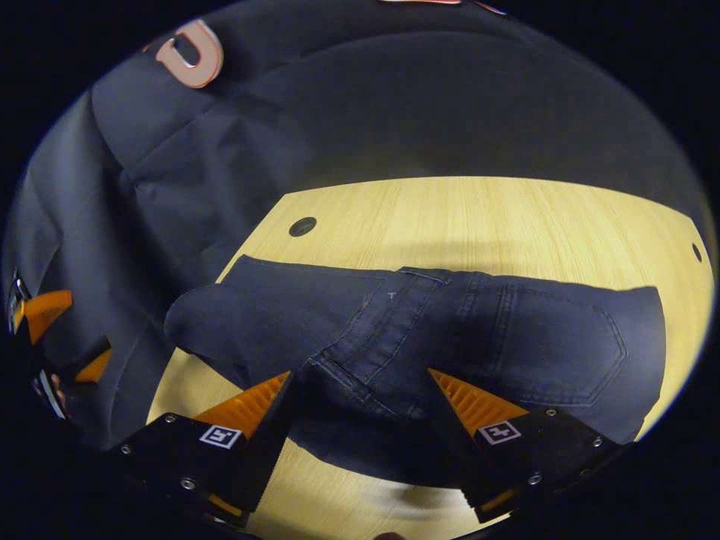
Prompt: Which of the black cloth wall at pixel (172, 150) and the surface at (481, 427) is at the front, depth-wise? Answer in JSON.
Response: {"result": "surface at (481, 427)"}

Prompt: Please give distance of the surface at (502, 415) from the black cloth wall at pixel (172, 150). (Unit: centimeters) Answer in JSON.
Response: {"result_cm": 42.3}

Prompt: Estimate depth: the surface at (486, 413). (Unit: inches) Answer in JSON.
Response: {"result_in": 3.2}

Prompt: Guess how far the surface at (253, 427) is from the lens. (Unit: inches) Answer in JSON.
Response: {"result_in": 2.9}

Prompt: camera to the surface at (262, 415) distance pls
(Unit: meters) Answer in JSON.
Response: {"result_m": 0.087}

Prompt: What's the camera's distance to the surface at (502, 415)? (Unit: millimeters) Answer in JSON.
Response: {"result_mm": 76}

